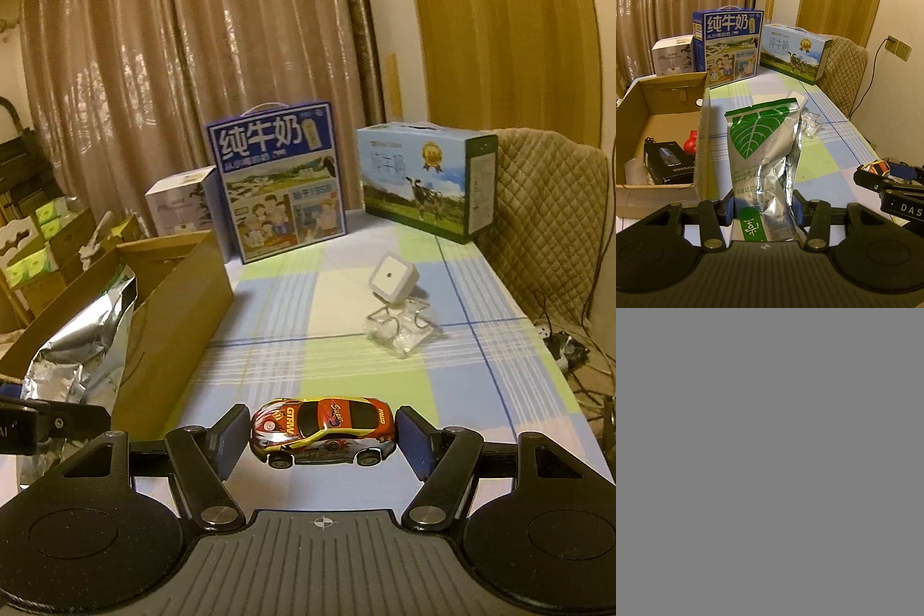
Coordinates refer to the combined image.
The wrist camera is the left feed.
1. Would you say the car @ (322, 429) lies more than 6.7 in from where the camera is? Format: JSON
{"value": false}
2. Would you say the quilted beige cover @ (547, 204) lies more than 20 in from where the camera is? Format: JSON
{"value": true}
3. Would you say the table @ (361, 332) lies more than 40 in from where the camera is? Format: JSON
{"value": false}
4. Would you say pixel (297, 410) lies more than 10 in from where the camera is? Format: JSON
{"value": false}
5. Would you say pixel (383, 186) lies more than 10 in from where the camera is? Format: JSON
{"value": true}
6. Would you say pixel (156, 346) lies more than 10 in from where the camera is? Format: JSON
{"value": true}
